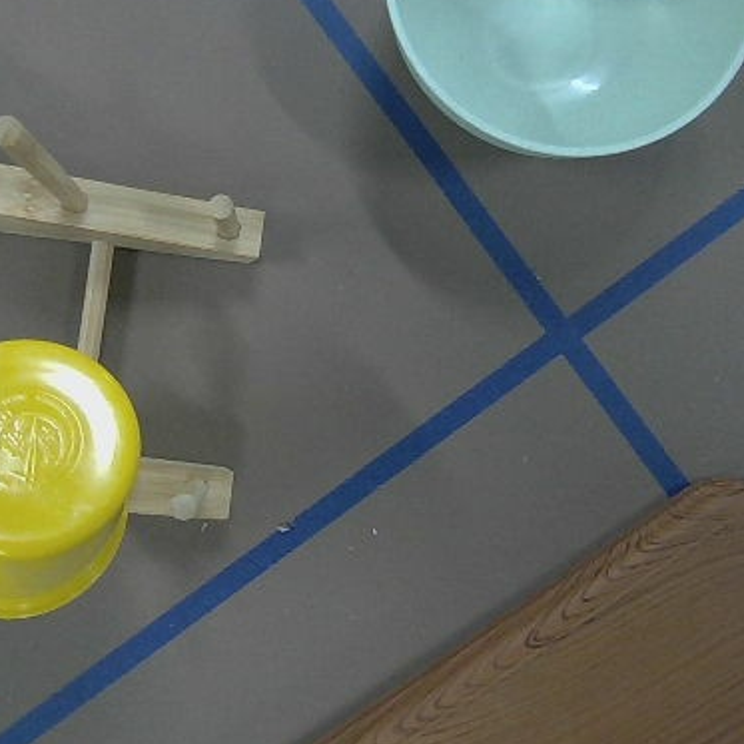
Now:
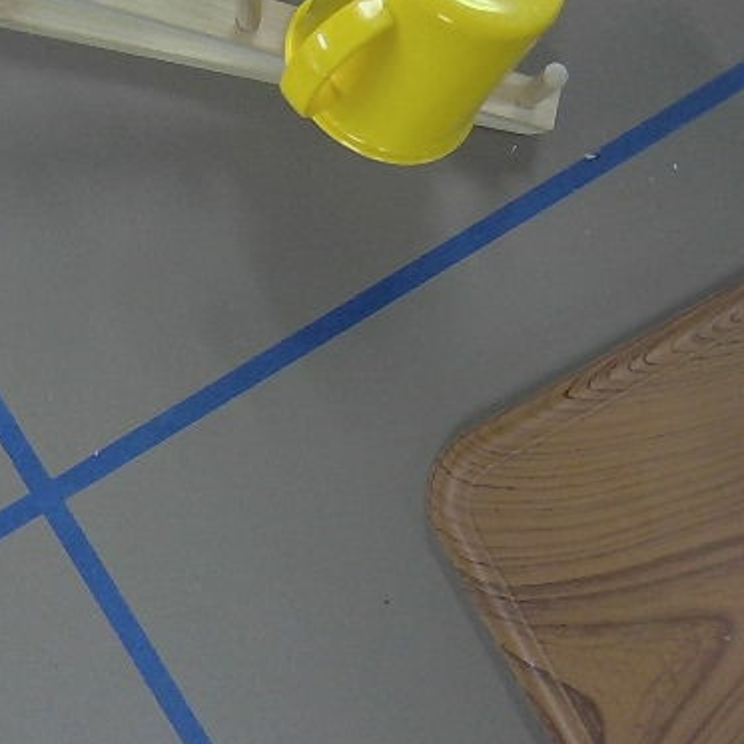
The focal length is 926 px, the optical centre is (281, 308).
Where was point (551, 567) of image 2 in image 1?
out of view
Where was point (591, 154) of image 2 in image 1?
[284, 527]
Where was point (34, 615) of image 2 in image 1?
out of view
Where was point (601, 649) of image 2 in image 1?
out of view
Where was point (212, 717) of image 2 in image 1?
out of view
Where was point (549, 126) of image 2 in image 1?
[224, 516]
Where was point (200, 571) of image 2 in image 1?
out of view
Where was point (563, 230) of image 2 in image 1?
[262, 609]
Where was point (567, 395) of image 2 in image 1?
out of view
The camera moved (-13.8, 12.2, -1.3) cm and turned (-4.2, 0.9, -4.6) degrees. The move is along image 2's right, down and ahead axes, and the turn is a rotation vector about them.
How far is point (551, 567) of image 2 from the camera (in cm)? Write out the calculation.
Same point in image 1: out of view, so can't triangulate
Depth ~ 37.4 cm
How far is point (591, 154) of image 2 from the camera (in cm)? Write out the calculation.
Same point in image 1: (284, 527)
Lens distortion: small
With the camera's turn undone = (284, 527) rotated by (4.2, -0.9, 4.6) degrees = (255, 455)
Disparity in x = 255 - 591 = -336 px
Pixels from centre = 255 - 281 = -26 px
Depth = (focal length * move right - pixels from centre * move ahead) / disparity = (926 * (-13.8) - (-26) * (-1.3)) / (-336) = (-12778.8 - 33.8) / (-336) = -12812.6 / (-336) = 38.1 cm
